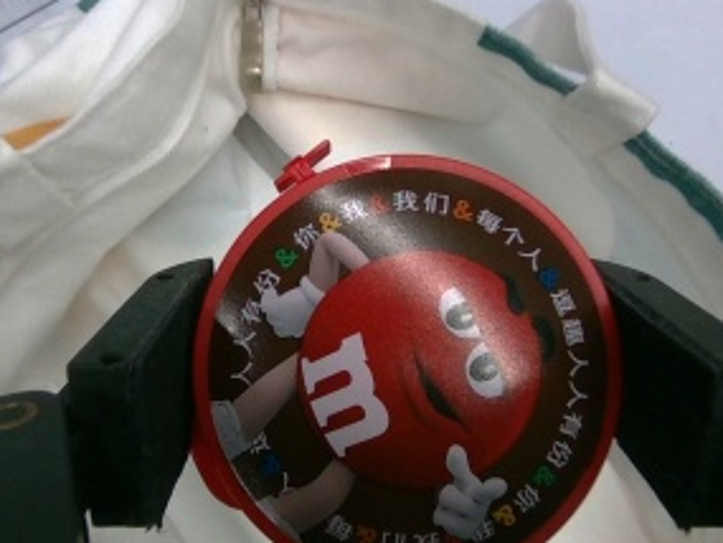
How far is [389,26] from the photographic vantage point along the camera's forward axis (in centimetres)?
18.6

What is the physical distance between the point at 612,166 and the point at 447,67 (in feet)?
0.212

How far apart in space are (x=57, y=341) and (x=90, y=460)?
0.469 ft

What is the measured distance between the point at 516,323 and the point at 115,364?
56 millimetres

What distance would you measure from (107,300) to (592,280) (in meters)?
0.179

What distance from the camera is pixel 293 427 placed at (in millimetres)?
82

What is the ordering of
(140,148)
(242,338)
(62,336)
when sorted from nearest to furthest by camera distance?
1. (242,338)
2. (140,148)
3. (62,336)

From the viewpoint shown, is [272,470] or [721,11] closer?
[272,470]

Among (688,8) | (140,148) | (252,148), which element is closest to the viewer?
(140,148)

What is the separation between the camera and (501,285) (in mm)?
84

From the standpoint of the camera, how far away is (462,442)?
8.2 centimetres

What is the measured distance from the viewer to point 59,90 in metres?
0.187

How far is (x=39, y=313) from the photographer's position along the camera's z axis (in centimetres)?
17.8

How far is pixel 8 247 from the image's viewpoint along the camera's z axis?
0.528 feet

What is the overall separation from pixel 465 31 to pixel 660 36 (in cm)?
18.3

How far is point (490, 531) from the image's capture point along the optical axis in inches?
3.23

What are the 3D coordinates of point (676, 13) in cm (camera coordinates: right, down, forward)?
(17.3, -14.2, 30.1)

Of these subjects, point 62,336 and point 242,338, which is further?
point 62,336

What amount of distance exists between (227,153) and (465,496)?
17.9 centimetres

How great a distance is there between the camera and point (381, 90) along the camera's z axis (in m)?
0.203

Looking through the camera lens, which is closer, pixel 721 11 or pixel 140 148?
pixel 140 148

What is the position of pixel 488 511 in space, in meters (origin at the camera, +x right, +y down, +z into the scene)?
(0.019, 0.035, 0.082)

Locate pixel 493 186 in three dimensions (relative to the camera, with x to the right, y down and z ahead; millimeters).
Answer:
(20, -13, 84)
